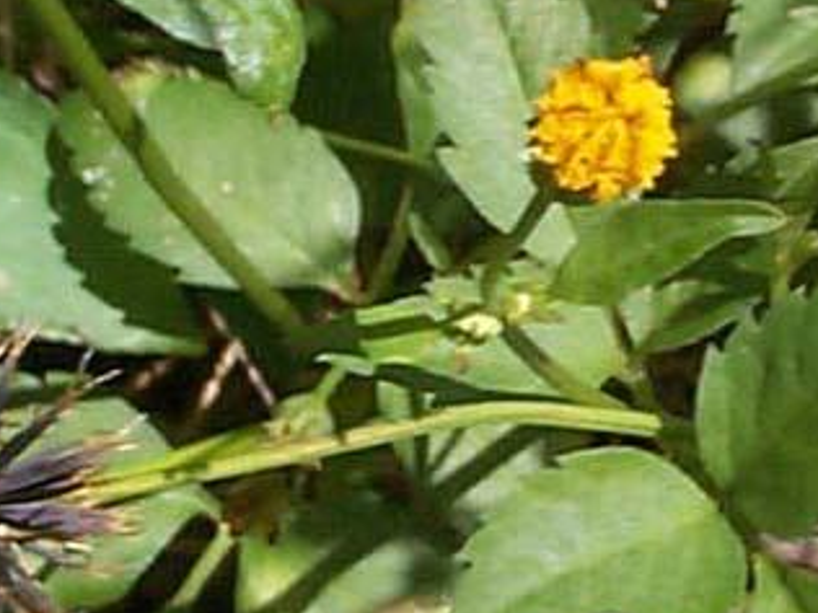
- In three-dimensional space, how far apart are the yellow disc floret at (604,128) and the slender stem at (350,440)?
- About 2.5 cm, straight-line.
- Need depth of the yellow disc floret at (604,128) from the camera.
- Somewhere near 19.9 cm.
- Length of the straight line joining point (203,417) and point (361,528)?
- Best guess: 2.7 cm.
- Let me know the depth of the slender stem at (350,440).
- It's about 20.6 cm away.
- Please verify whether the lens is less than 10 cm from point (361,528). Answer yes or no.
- no
